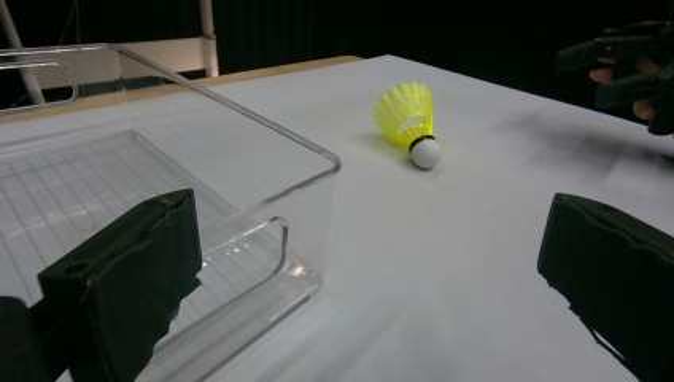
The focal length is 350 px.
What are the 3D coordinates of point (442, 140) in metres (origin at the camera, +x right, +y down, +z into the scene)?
(0.117, -0.056, 0.381)

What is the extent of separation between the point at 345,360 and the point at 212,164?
0.159 metres

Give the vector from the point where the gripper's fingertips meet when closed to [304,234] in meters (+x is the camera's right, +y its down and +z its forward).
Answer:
(-0.024, 0.012, 0.042)

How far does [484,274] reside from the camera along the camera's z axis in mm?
217

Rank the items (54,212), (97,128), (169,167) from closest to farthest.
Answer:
(54,212)
(169,167)
(97,128)

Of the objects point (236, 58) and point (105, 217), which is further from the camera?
point (236, 58)

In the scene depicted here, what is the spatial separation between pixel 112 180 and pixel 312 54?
1.381m

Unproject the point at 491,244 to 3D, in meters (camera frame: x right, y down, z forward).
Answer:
(0.109, 0.037, 0.243)

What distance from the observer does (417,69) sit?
629 millimetres

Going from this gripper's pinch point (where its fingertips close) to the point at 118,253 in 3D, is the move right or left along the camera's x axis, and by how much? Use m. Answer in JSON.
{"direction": "left", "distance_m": 0.049}

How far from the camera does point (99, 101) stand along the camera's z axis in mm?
354

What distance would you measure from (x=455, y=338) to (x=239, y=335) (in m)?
0.108

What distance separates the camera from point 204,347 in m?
0.148

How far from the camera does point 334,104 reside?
436mm

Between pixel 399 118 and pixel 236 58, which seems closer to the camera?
pixel 399 118

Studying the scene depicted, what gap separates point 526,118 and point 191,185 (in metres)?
0.439

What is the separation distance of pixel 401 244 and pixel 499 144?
232 millimetres

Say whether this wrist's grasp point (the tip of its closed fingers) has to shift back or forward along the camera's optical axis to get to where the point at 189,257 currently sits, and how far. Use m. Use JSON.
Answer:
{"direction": "back", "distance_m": 0.029}

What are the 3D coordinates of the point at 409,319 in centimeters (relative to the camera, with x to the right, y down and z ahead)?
(3.8, 6.8, 18.4)

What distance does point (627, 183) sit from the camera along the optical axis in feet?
1.122

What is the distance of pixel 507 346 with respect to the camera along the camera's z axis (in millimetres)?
176

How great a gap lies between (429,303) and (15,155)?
326 mm

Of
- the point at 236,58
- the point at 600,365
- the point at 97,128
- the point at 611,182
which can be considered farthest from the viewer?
the point at 236,58

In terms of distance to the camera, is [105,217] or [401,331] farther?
[105,217]

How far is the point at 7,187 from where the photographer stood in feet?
0.772

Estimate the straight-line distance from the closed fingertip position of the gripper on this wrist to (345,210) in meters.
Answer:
0.143

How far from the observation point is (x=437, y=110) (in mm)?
460
